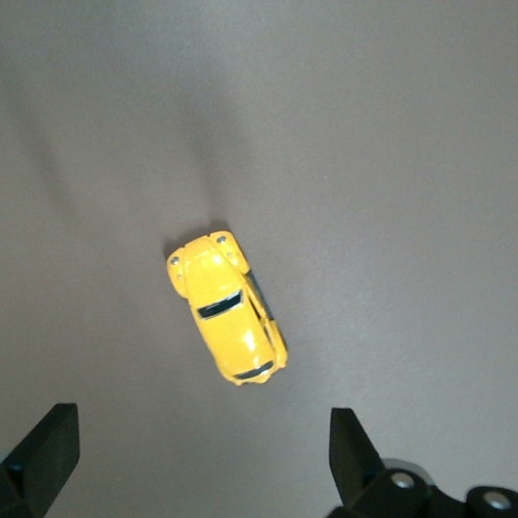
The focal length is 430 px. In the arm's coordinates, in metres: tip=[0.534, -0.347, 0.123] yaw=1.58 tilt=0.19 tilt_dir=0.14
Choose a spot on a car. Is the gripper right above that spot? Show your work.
Car: at (210, 273)
Spot straight below the gripper: (210, 329)
Error right in the picture ≈ 0.001 m
Error up in the picture ≈ 0.033 m
Picture right, in the arm's axes = (cos(yaw), sin(yaw)) = (cos(1.58), sin(1.58)) = (-0.009, 1.000)
Picture up, in the arm's axes = (-sin(yaw), cos(yaw)) = (-1.000, -0.009)
Move = error right · picture right + error up · picture up = 0.001 · (-0.009, 1.000) + 0.033 · (-1.000, -0.009) = (-0.033, 0.001) m
Target = tip + move = (0.534, -0.347) + (-0.033, 0.001) = (0.501, -0.346) m
Length of the move = √((-0.033)² + 0.001²) = 0.033 m
Lined up (within 0.02 m)? 0.033 ≥ 0.02, so no
